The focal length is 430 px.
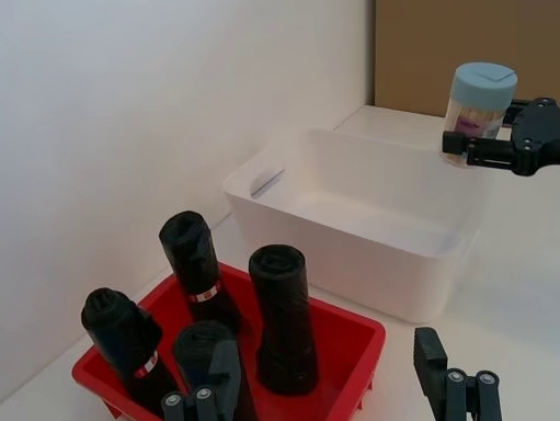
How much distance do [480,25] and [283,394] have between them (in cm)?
73.4

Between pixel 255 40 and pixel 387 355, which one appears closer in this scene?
pixel 387 355

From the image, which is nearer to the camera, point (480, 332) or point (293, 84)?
point (480, 332)

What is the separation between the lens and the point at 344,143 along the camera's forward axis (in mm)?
621

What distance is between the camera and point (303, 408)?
0.416 m

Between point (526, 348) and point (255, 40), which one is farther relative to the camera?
point (255, 40)

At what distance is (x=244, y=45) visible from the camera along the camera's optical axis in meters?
0.623

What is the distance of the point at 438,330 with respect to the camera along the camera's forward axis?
1.555 feet

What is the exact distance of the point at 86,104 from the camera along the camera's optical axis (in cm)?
45.6

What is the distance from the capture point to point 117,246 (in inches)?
21.17

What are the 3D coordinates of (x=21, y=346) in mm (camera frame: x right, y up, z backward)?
(-270, -143, -469)

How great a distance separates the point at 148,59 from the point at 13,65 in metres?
0.145

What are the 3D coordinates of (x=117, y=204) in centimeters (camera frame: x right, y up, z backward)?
(-19.0, 0.7, -52.1)

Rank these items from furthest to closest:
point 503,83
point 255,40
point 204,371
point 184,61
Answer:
point 255,40
point 184,61
point 503,83
point 204,371

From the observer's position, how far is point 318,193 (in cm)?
68.9

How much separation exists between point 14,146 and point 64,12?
13.3 centimetres

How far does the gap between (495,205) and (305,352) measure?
0.418m

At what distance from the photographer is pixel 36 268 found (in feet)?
1.506

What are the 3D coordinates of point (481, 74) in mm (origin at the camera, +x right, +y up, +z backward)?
(169, 115, -349)

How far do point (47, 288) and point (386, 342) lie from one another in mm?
369

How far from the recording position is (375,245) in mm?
428

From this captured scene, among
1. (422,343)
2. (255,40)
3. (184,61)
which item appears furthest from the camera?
(255,40)

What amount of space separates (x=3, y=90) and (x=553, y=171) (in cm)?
76.7
